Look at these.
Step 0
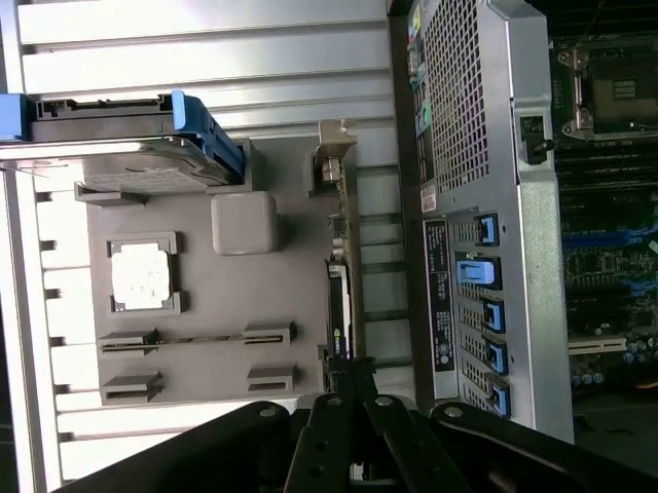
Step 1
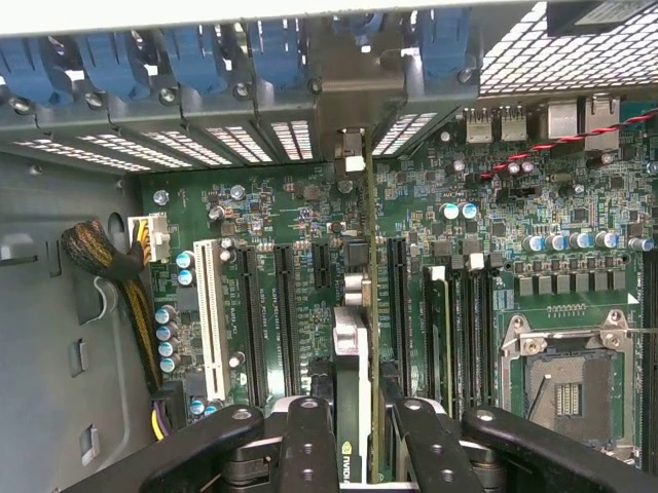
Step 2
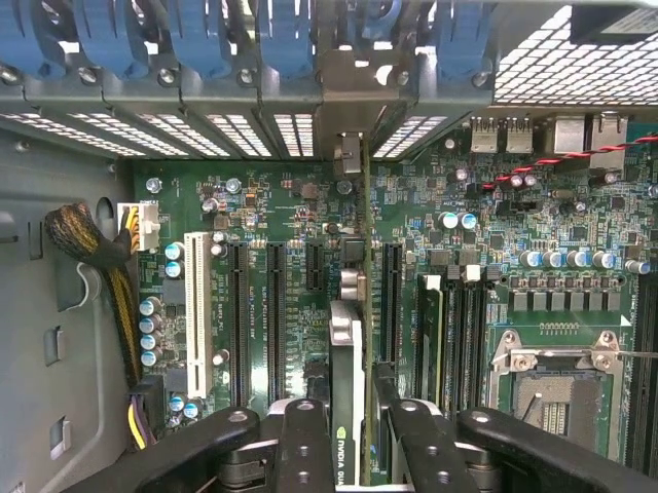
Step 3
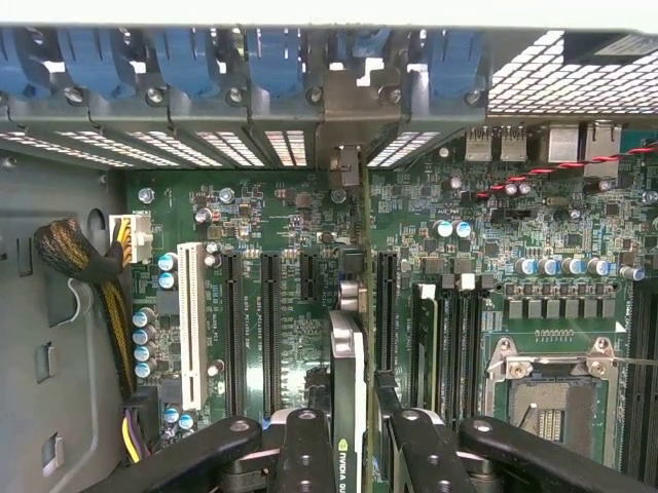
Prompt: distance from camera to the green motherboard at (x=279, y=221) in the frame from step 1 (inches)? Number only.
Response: 8.7

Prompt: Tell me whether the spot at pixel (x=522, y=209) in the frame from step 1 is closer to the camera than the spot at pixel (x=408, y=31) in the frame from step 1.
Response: No.

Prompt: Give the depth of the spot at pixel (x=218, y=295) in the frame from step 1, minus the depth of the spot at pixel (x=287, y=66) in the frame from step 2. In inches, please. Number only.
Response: 4.8

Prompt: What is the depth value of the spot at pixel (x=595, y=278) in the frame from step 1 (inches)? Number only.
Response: 8.7

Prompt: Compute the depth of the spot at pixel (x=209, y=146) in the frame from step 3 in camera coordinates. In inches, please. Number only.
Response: 5.6

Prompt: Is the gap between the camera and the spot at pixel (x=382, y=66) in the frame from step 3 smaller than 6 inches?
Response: Yes.

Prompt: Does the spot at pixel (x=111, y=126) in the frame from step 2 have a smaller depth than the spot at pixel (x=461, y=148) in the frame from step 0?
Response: Yes.

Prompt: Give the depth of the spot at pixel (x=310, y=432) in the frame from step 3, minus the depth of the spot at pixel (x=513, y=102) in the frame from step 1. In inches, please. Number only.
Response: -4.0

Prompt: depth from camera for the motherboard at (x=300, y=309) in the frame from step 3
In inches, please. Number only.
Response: 8.6

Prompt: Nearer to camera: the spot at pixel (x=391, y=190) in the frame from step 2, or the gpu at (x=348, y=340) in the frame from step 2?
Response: gpu at (x=348, y=340) in the frame from step 2

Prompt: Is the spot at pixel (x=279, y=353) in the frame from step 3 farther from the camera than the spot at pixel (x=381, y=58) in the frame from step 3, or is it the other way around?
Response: spot at pixel (x=279, y=353) in the frame from step 3

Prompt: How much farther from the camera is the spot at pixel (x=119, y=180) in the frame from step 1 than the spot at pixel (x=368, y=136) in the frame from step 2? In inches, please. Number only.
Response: 2.2

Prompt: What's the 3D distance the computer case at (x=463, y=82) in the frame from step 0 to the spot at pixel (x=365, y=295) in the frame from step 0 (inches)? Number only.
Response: 7.1

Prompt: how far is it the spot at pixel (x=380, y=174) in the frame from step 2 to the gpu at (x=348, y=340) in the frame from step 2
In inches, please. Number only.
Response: 4.1

